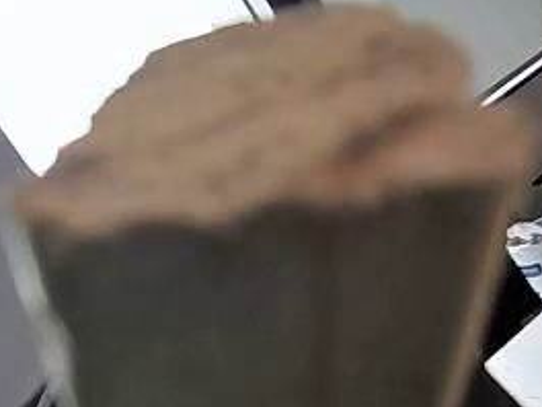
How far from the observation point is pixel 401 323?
5.1 cm

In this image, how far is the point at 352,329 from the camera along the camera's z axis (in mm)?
51

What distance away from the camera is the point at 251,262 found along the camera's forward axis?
0.048 m

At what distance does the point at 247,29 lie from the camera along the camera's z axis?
68mm

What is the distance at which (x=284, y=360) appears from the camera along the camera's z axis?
51 millimetres

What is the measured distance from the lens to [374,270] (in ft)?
0.160

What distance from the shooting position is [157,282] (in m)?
0.048

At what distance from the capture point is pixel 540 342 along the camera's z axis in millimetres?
891
